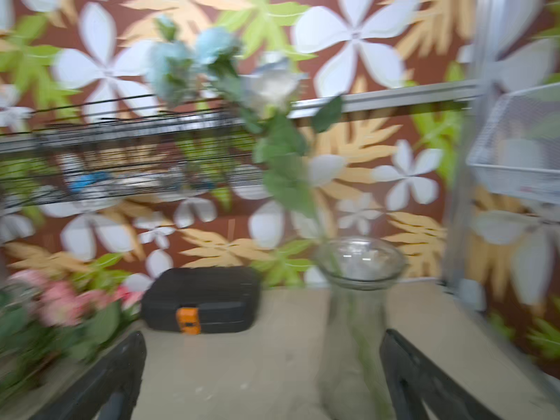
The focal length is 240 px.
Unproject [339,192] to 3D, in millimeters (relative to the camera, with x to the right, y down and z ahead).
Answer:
(133, -38, 555)

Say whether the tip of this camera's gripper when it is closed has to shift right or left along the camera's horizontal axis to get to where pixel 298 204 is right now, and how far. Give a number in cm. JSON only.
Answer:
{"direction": "right", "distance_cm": 2.8}

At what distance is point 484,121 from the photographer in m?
0.487

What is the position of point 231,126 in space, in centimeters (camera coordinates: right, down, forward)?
(-10.4, -16.4, 49.1)

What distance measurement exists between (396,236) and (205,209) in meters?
0.461

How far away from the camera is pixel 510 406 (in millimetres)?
333

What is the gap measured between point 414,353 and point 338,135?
0.481 m

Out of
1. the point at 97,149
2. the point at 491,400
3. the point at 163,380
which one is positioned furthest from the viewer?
the point at 97,149

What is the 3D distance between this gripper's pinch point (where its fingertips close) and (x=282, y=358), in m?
0.366

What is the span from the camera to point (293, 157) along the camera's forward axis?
0.885 feet

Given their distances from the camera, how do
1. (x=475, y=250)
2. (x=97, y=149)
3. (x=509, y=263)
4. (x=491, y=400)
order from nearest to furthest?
(x=491, y=400)
(x=509, y=263)
(x=97, y=149)
(x=475, y=250)

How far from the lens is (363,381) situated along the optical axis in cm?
28.5

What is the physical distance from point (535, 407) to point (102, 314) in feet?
2.305

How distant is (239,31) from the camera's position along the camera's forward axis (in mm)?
451

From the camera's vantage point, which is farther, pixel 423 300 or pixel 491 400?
pixel 423 300

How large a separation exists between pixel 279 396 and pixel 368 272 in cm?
23.6

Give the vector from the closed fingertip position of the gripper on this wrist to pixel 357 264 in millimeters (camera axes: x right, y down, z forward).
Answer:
(93, 7, 177)

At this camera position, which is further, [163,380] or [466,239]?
[466,239]

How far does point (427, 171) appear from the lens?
544 millimetres

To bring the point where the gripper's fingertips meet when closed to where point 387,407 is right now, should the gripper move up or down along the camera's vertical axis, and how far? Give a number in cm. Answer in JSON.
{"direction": "down", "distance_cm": 16.6}

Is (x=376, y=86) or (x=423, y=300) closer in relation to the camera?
(x=376, y=86)

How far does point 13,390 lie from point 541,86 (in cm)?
94.6

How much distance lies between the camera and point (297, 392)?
1.170 ft

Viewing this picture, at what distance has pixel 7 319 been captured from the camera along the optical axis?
436mm

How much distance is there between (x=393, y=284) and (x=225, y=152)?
40.5 cm

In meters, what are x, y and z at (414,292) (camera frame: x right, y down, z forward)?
(0.294, 0.171, 0.549)

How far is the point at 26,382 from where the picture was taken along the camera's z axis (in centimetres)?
37.1
